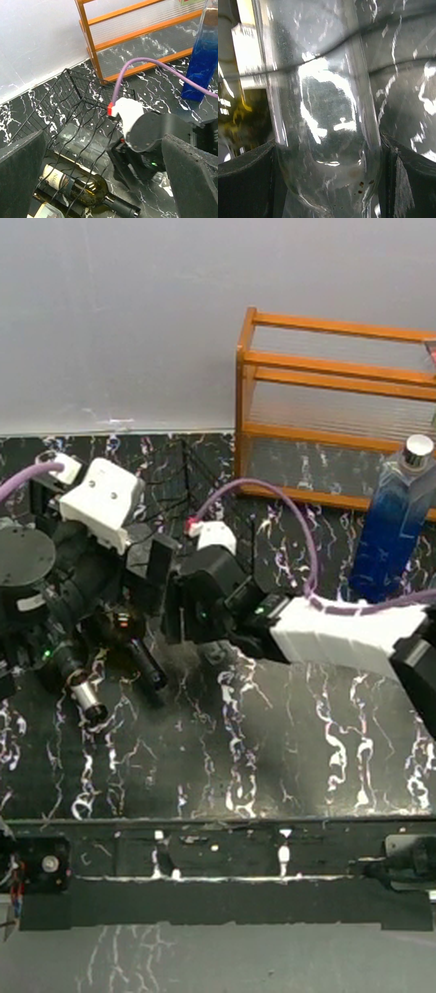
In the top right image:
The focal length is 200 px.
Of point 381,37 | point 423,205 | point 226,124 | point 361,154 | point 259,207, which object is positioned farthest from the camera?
point 381,37

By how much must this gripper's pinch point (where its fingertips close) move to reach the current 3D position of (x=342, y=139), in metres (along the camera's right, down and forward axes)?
(0.002, -0.002, -0.040)

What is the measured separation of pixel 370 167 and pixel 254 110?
98 millimetres

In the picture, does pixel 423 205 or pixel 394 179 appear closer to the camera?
pixel 423 205

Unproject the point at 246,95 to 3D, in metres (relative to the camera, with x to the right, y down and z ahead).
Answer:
(-0.059, -0.010, 0.151)

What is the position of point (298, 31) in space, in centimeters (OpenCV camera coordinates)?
(-1.6, -4.5, 11.8)

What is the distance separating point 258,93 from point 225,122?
0.106ft

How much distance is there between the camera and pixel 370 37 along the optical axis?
178 millimetres

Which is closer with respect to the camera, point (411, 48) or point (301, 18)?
point (301, 18)

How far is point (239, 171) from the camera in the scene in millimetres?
74

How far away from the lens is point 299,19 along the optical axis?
0.389 ft

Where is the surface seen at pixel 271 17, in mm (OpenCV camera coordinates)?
(-32, -54, 121)

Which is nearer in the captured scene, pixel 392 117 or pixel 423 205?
pixel 423 205

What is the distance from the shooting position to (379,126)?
181 millimetres

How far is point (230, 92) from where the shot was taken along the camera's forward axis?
14.9 centimetres

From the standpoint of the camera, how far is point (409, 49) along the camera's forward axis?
16.6 cm

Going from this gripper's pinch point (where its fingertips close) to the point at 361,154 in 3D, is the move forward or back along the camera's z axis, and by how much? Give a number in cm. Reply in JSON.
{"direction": "back", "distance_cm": 4.1}

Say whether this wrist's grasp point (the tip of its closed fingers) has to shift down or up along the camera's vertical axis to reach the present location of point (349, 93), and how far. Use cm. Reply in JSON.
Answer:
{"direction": "up", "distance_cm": 2.8}

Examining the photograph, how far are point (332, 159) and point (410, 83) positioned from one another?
10.5 cm

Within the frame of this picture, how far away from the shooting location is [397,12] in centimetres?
16.8

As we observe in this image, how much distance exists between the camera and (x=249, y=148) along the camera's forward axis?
0.527 feet

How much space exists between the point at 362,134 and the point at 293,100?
43mm

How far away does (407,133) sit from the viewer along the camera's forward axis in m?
0.171

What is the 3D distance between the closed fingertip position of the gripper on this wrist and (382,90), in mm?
64

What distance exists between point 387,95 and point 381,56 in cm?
3.6

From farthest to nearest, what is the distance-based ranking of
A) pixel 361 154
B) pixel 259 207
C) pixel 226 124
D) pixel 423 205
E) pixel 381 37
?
pixel 381 37, pixel 226 124, pixel 361 154, pixel 259 207, pixel 423 205
